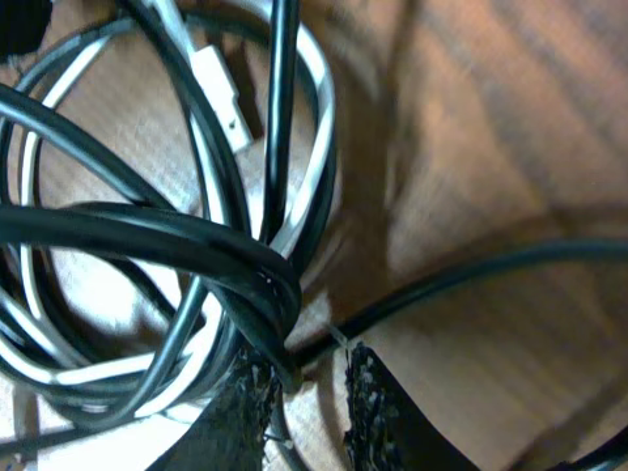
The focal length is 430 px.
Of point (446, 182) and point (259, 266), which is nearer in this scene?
point (259, 266)

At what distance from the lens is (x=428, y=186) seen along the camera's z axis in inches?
4.23

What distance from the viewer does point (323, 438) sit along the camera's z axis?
0.407 feet

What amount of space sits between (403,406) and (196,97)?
7.9cm

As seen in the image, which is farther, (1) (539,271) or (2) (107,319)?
(2) (107,319)

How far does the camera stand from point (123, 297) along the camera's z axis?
0.431ft

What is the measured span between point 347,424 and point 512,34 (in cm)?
10.9

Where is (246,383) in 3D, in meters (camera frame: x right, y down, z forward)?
(-0.013, 0.029, 0.083)

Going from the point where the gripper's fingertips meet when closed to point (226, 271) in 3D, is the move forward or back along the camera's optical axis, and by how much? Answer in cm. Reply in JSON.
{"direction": "back", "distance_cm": 1.7}

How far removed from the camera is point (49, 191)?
13.1 centimetres

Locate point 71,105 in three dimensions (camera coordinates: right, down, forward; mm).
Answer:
(-73, -39, 125)

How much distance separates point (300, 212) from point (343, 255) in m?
0.02

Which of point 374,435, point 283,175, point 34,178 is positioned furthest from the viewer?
point 34,178

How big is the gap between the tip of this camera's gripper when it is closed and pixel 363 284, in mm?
33

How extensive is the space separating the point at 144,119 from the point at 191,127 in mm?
28

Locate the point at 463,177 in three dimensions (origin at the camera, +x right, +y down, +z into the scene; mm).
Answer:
(37, -14, 105)

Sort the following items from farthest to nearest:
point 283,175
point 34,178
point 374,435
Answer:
point 34,178 → point 283,175 → point 374,435

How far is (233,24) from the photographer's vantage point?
111mm

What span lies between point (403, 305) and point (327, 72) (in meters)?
0.06

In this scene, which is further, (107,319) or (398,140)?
(107,319)

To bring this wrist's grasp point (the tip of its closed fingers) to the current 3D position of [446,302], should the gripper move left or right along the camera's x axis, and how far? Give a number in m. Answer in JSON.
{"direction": "right", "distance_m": 0.038}

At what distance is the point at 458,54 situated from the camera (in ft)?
0.33

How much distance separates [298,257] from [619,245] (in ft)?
0.25

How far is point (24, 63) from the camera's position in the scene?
0.12 meters

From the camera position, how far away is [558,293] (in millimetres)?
105

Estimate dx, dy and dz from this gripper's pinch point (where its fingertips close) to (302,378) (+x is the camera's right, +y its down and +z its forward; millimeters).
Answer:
(0, 7, 27)

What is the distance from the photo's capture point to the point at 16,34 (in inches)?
3.58
